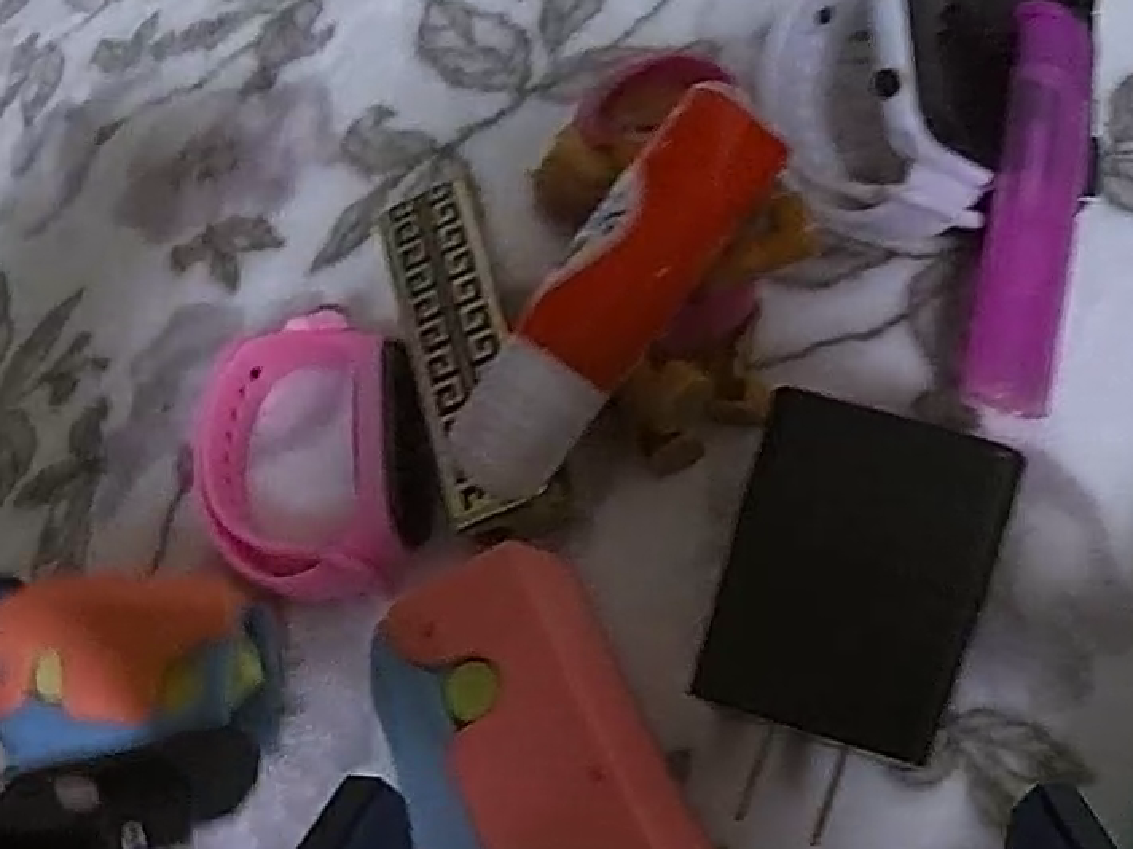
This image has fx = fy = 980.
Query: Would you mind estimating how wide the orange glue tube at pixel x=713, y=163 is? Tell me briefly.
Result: The orange glue tube at pixel x=713, y=163 measures 1.9 centimeters across.
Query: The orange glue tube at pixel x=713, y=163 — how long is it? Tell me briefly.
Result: The longest side of the orange glue tube at pixel x=713, y=163 is approximately 7.4 centimeters.
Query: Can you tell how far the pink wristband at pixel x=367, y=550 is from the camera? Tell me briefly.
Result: The pink wristband at pixel x=367, y=550 sits 17.1 centimeters from the camera.
